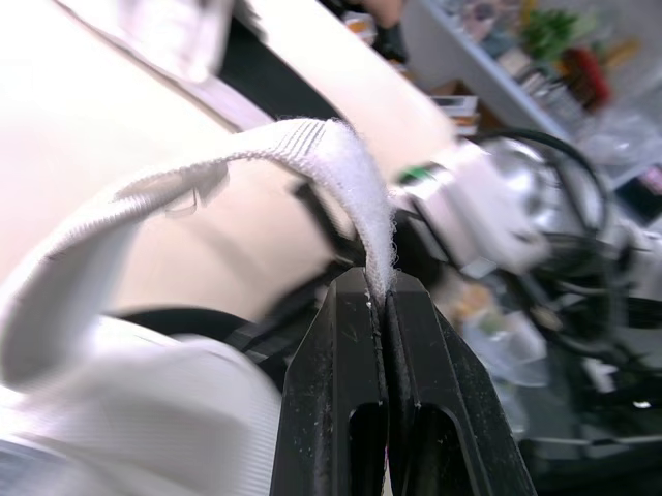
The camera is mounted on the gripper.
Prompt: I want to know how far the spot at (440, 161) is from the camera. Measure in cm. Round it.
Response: 19 cm

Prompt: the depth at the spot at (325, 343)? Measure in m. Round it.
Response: 0.07 m

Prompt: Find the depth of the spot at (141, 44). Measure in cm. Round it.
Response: 26 cm

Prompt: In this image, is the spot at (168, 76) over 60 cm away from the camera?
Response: No

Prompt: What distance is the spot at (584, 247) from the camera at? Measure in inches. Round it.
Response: 8 in

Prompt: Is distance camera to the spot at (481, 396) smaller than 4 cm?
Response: No

